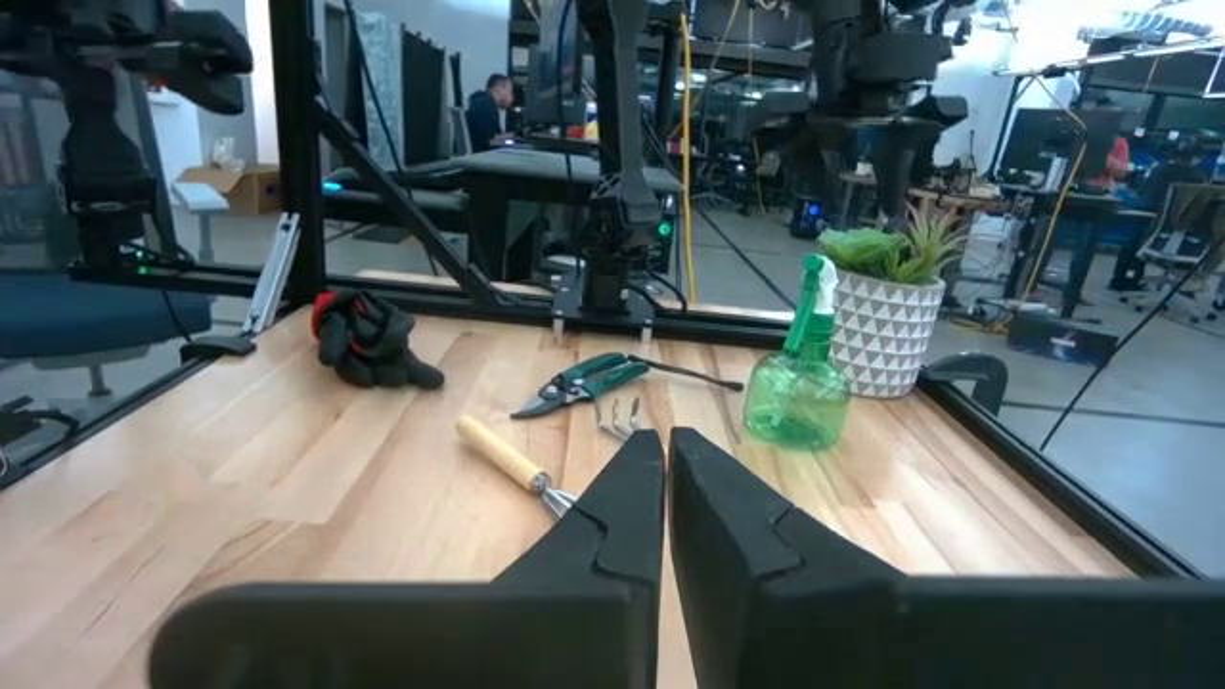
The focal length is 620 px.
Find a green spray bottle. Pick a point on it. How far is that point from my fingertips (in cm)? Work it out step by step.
Where the fingertips would meet: at (667, 454), depth ≈ 10.9 cm
Green spray bottle: at (797, 400), depth ≈ 50.7 cm
Ahead = object depth − fingertip depth = 50.7 − 10.9 = 39.8 cm
Right of the fingertips ≈ 14.5 cm
Down from the fingertips ≈ 2.4 cm
Total distance = √(ahead² + right² + down²) = √(39.8² + 14.5² + 2.4²) = 42.4 cm
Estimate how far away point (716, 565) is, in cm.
7.4
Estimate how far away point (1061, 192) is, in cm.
411.7
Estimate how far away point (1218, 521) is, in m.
2.19
